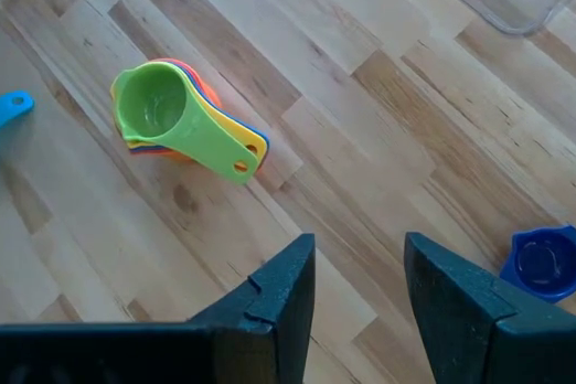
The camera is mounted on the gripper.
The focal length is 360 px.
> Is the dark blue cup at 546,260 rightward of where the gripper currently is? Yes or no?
Yes
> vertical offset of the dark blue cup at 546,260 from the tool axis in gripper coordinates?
It's 101mm down.
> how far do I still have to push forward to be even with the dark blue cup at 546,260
Looks like 152mm.
